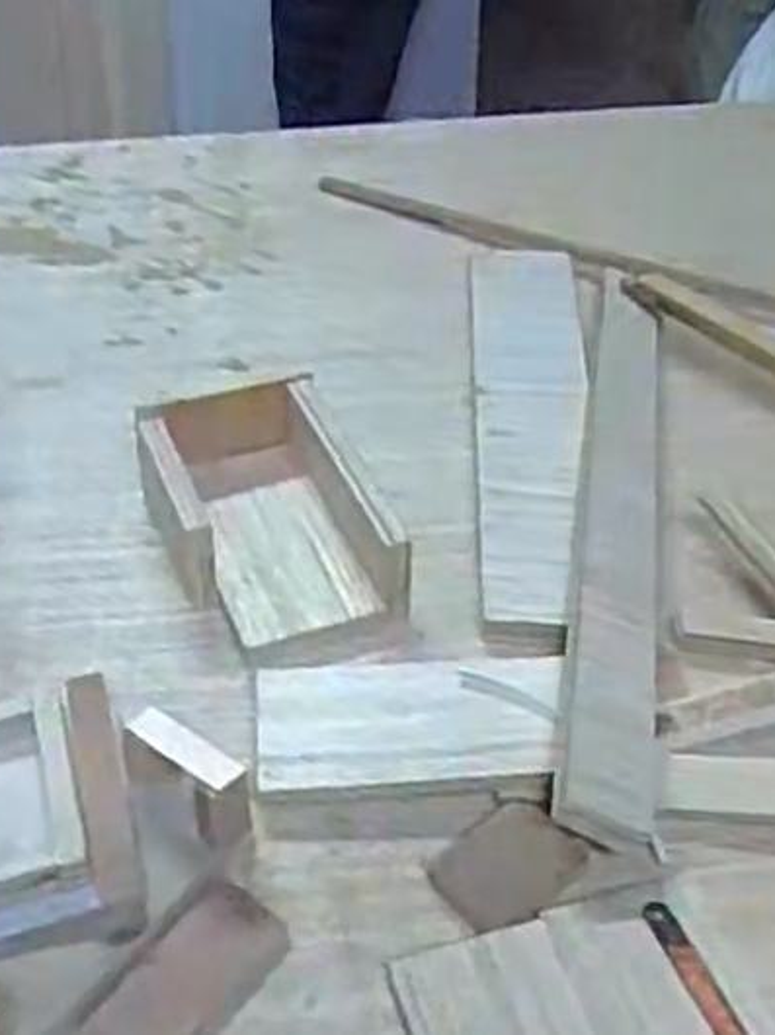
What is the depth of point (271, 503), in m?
0.674
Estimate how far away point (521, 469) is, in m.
0.782
